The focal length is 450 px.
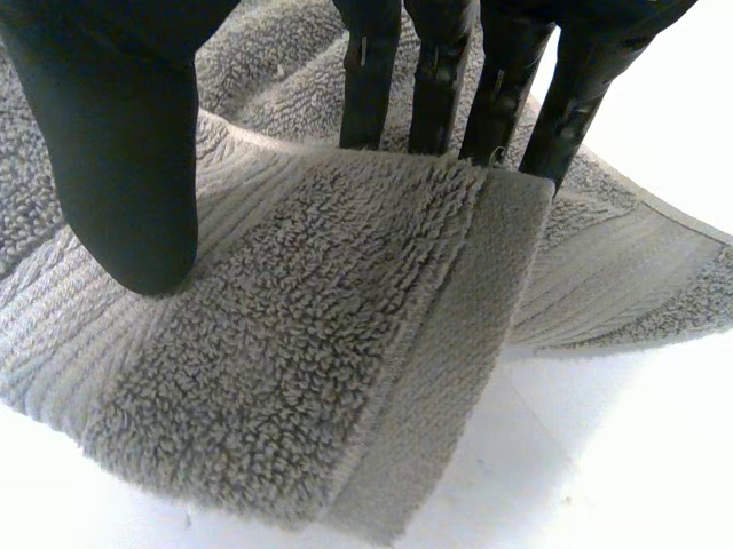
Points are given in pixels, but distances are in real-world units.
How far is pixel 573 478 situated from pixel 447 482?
42 mm

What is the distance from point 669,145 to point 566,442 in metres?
0.190

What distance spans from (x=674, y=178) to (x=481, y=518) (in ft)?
0.662

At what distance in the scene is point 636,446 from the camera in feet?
0.490

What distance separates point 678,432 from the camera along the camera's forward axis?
0.156m

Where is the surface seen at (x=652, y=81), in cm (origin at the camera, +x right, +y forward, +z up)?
(17.9, 27.6, 11.7)

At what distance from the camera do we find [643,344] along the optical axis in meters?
0.161

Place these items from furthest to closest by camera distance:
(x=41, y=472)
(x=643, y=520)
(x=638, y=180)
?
(x=638, y=180) → (x=643, y=520) → (x=41, y=472)

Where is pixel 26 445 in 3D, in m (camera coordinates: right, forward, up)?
(-0.086, 0.114, -0.045)

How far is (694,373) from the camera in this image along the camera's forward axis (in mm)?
170

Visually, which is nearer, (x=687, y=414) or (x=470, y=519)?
(x=470, y=519)

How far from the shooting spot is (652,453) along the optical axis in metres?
0.150

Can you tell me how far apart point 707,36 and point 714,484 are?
0.337 meters

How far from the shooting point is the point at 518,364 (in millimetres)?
154

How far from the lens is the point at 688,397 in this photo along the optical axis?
0.539 feet

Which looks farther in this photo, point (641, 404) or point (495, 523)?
point (641, 404)

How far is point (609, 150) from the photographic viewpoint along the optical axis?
0.229 metres

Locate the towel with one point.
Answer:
(320, 332)
